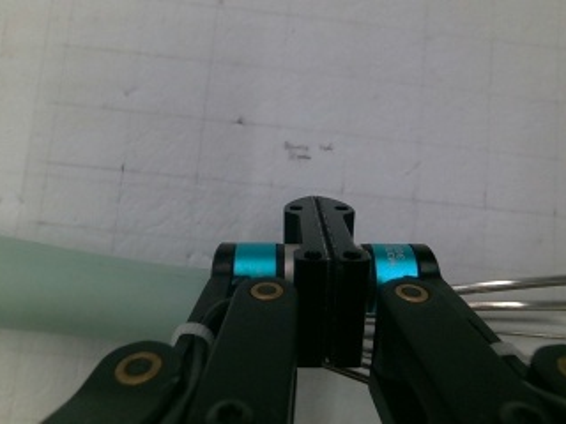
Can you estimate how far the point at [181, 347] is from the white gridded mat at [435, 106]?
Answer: approximately 112 millimetres
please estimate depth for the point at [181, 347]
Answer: approximately 60 millimetres
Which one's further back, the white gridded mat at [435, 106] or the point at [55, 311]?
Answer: the white gridded mat at [435, 106]
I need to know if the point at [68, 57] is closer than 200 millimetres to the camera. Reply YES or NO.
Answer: YES
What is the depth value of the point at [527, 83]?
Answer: approximately 132 millimetres
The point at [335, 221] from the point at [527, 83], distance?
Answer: approximately 97 millimetres
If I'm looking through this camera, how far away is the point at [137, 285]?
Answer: approximately 102 millimetres
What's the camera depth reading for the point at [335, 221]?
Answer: approximately 87 millimetres
